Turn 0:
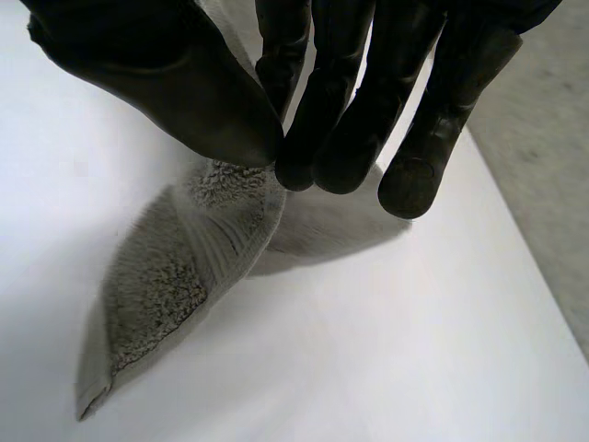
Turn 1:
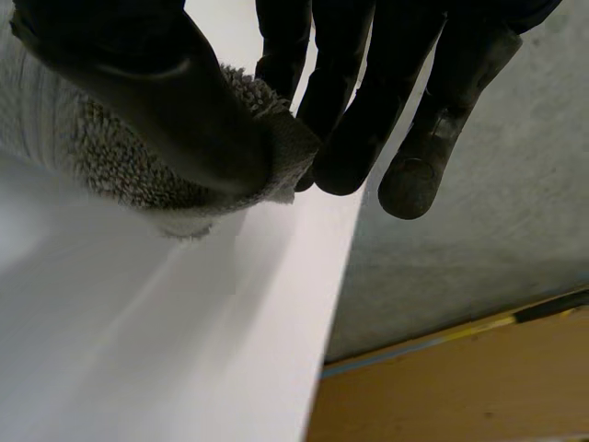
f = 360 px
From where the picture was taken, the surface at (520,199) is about 0.688 metres away.
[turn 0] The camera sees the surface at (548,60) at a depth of 0.611 metres.
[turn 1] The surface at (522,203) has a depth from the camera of 0.691 metres.
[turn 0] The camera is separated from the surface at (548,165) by 0.631 metres.
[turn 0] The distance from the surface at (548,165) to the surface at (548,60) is 0.177 metres.
